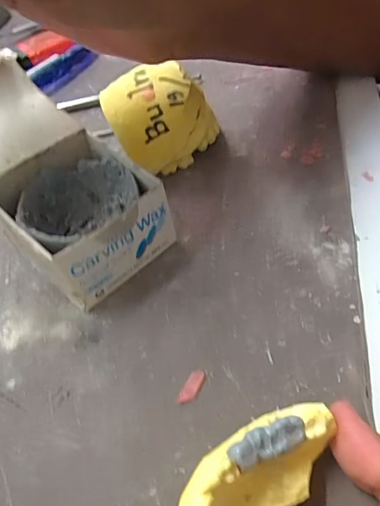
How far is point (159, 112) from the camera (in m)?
0.198
